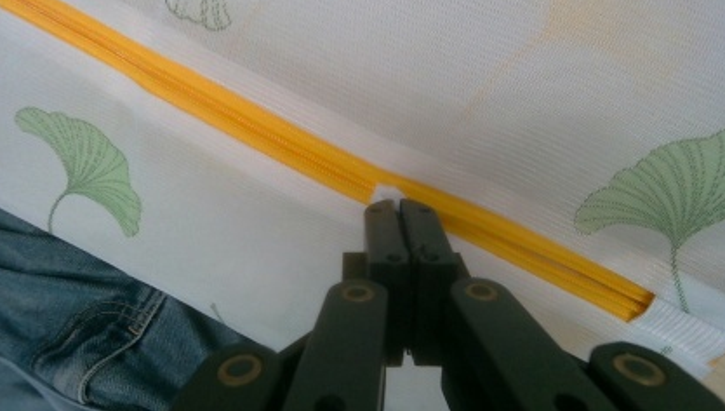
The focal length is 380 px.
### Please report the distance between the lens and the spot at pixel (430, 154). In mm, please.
116 millimeters

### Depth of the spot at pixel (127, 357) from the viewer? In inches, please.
8.1 inches

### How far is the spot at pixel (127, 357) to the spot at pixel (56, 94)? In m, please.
0.144 meters

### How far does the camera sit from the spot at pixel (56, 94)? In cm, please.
13.2 centimeters

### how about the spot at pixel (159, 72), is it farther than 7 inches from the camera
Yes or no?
No

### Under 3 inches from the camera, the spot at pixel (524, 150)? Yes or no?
No

